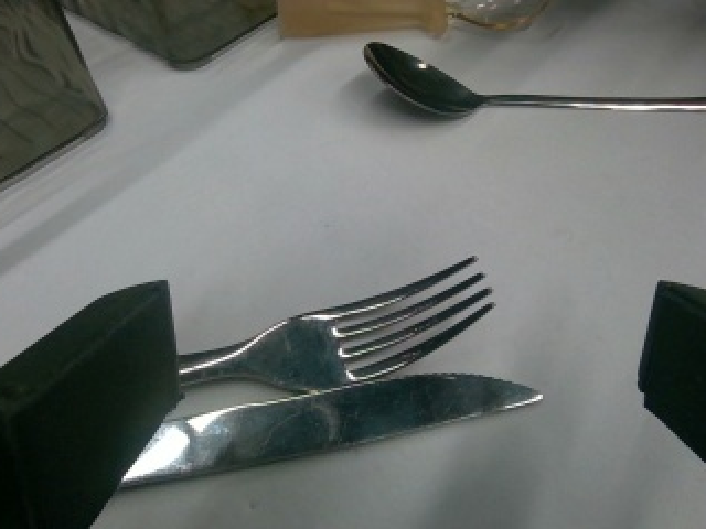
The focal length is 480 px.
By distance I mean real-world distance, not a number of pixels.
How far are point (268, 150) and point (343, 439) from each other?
0.110m

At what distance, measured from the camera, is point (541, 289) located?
149 mm

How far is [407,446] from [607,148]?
14.5 cm

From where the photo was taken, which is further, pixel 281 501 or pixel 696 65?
pixel 696 65

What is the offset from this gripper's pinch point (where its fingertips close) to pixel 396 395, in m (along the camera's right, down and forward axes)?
(-0.001, 0.027, 0.012)

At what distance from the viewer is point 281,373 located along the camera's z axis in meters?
0.128

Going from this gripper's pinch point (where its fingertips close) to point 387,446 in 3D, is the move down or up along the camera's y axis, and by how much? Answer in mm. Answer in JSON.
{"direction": "down", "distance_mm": 38}

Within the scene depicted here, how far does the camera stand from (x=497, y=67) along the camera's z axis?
0.218 m

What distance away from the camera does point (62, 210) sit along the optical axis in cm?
16.1

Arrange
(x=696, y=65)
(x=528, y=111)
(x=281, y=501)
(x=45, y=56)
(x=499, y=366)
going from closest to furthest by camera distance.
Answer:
1. (x=281, y=501)
2. (x=499, y=366)
3. (x=45, y=56)
4. (x=528, y=111)
5. (x=696, y=65)

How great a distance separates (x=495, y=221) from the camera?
164mm

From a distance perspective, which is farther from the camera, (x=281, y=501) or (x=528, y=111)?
(x=528, y=111)

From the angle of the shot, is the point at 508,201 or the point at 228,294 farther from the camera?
the point at 508,201

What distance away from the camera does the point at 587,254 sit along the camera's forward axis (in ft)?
0.516

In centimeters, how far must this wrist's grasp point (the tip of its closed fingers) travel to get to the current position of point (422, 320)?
3.0

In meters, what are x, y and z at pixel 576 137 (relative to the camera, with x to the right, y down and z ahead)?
(0.091, -0.051, 0.191)

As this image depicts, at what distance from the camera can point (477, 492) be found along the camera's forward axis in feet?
0.376

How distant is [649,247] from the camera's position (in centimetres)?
16.0

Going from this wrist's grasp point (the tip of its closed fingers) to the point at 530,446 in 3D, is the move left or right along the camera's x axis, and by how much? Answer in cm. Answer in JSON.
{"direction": "right", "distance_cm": 3.3}

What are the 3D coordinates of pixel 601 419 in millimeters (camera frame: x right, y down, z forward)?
(66, 42, 126)

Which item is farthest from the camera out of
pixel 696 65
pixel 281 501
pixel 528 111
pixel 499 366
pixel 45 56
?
pixel 696 65

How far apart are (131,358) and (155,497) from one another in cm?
5.8

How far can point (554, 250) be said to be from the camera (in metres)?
0.158

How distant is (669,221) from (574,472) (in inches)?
4.00

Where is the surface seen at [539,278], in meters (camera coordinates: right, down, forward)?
(0.059, 0.005, 0.151)
